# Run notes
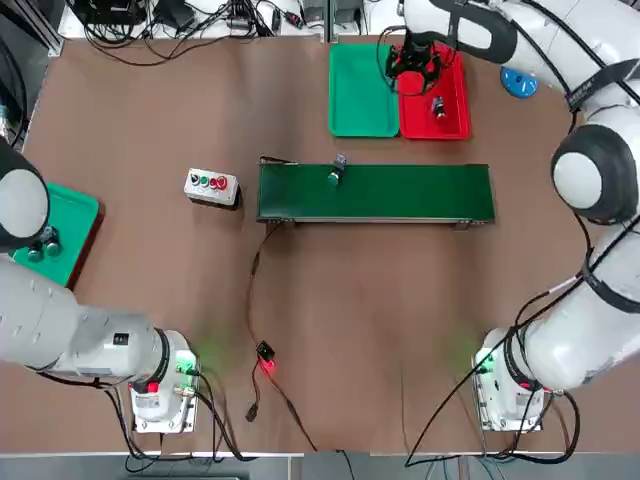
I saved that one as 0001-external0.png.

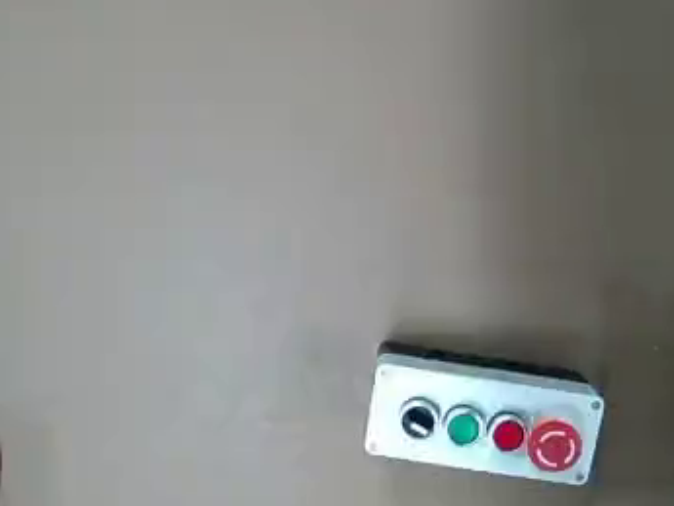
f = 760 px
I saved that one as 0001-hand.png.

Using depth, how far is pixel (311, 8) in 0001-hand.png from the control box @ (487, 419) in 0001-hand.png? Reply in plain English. Pixel (311, 8) in 0001-hand.png and the control box @ (487, 419) in 0001-hand.png are 33.3 centimeters apart.
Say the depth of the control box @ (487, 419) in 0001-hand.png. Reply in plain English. The estimated depth of the control box @ (487, 419) in 0001-hand.png from the camera is 54.3 centimeters.
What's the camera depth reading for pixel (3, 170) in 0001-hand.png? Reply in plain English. Pixel (3, 170) in 0001-hand.png lies at roughly 61.7 centimeters from the camera.
